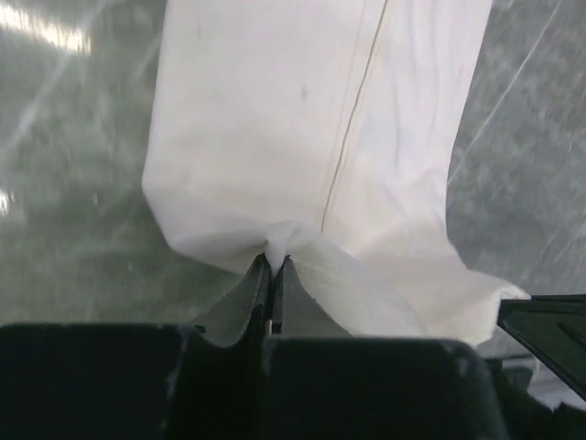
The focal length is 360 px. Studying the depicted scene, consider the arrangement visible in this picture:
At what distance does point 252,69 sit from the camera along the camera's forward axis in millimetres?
217

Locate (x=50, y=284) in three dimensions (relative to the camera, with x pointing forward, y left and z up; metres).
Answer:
(0.193, 0.131, -0.034)

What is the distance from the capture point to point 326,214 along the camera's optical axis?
267mm

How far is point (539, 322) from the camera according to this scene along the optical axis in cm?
20.5

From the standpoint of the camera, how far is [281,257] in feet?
0.468

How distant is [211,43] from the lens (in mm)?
203

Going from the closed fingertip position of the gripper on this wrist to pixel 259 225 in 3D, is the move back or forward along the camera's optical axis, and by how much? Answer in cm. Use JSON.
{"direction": "forward", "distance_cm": 8.1}

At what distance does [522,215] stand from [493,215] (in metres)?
0.060

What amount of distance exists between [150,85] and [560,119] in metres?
0.443

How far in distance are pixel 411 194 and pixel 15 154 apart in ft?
0.891

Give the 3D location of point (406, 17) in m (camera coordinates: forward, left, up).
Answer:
(0.264, -0.086, 0.152)

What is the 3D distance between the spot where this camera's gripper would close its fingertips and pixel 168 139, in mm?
106

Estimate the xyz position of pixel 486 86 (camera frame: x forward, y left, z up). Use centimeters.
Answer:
(32.9, -18.1, 12.6)

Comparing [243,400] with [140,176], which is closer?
[243,400]

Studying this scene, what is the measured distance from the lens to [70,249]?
7.61 inches

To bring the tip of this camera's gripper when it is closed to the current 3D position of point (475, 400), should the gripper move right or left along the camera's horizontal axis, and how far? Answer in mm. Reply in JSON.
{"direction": "right", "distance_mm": 22}

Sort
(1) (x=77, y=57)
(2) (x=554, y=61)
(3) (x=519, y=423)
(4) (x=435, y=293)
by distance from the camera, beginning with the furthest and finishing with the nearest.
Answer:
1. (3) (x=519, y=423)
2. (2) (x=554, y=61)
3. (4) (x=435, y=293)
4. (1) (x=77, y=57)

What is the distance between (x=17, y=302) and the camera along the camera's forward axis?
0.187 metres

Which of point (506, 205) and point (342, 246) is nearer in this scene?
point (342, 246)

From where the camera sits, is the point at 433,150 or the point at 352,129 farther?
the point at 433,150

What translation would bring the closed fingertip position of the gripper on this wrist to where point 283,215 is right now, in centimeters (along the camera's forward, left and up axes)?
(10.1, 0.0, 2.2)

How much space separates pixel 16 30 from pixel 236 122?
0.111m

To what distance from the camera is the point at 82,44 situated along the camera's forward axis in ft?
0.570

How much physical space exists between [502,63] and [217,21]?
0.275m

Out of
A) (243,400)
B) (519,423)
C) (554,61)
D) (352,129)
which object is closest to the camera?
(243,400)

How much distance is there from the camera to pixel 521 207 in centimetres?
41.0

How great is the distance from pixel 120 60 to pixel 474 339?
0.833 feet
